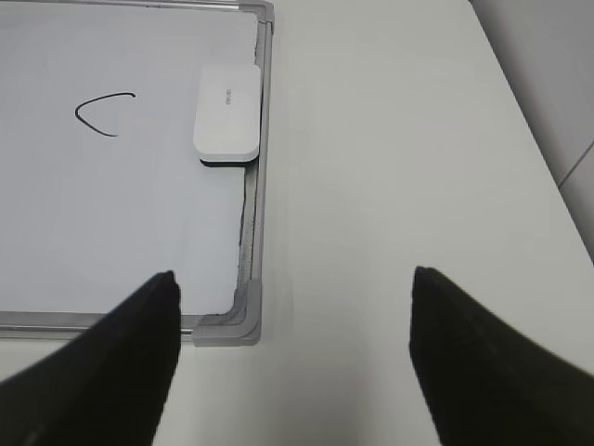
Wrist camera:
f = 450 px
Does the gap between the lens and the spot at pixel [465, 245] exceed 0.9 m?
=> No
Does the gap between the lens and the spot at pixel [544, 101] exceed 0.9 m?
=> No
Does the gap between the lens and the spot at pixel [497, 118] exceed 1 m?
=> No
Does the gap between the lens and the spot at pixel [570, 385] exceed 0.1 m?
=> No
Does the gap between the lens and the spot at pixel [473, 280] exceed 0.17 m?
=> Yes
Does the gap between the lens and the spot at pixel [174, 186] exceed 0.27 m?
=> Yes
